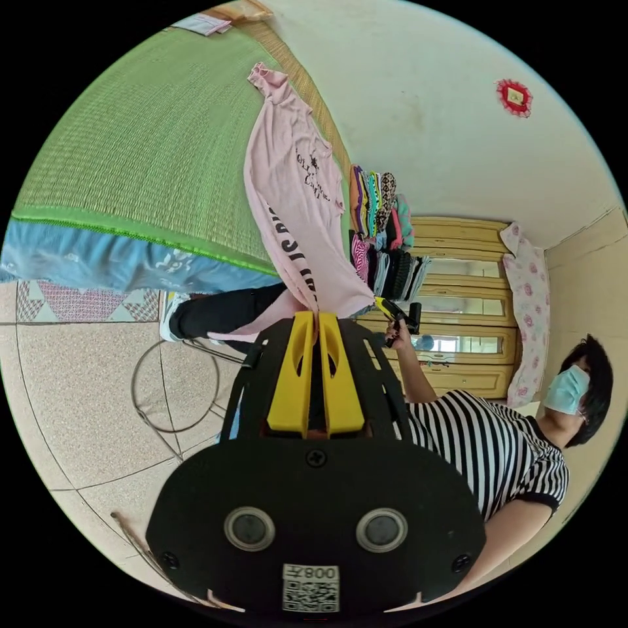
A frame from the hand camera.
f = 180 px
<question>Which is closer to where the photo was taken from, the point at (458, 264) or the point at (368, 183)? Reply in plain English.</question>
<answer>In this photo, of the point at (458, 264) and the point at (368, 183), the one closer to the camera is the point at (368, 183).</answer>
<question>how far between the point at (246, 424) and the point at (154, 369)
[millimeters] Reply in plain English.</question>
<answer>The point at (246, 424) and the point at (154, 369) are 800 millimeters apart.</answer>
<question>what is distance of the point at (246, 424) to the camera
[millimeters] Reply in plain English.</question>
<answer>Looking through the camera, the point at (246, 424) is about 60 millimeters away.</answer>
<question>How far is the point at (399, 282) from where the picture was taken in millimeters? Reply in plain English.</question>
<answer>The camera is separated from the point at (399, 282) by 1200 millimeters.</answer>
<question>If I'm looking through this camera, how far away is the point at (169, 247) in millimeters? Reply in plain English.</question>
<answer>The z-distance from the camera to the point at (169, 247) is 172 millimeters.</answer>
